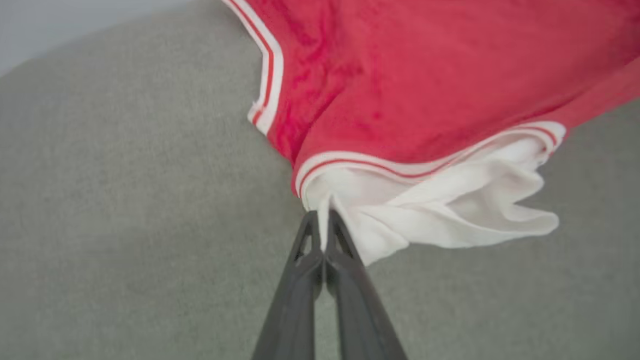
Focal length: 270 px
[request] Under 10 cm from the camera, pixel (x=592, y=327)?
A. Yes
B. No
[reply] B
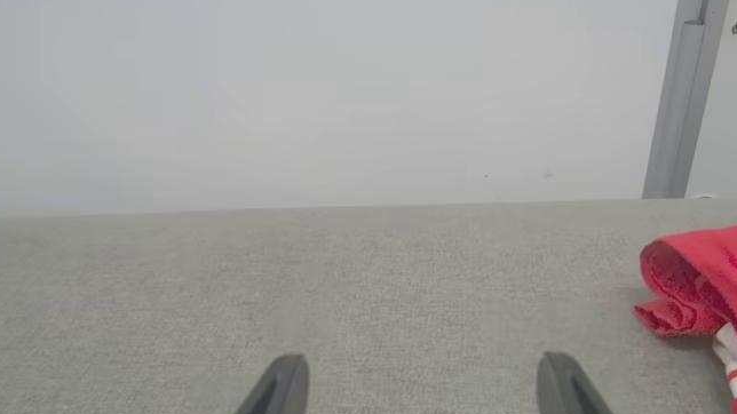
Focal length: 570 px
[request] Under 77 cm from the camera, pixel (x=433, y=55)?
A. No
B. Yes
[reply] B
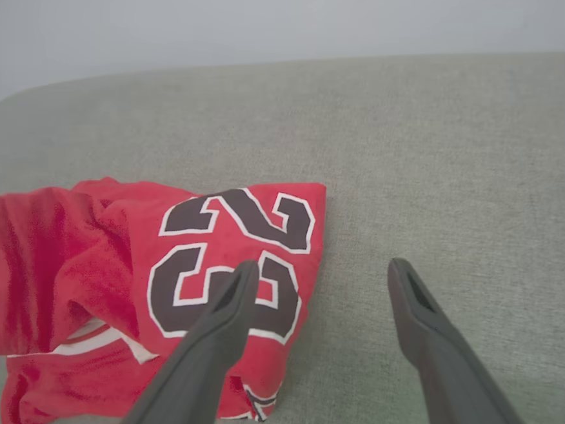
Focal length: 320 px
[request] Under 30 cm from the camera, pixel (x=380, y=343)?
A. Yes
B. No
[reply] A
